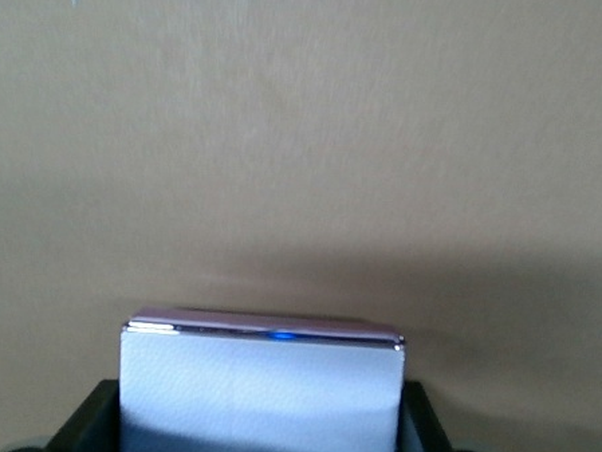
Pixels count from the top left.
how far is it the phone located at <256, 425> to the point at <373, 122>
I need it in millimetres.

About 89 mm.

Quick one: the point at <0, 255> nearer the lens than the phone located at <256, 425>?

No.

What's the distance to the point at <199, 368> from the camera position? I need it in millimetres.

About 137 mm.

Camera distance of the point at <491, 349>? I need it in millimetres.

About 148 mm.

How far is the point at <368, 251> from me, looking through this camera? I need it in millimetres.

About 151 mm.

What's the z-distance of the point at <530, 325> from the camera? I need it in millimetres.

About 146 mm.

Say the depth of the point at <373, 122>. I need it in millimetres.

About 148 mm.

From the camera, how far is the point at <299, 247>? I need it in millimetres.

About 153 mm.

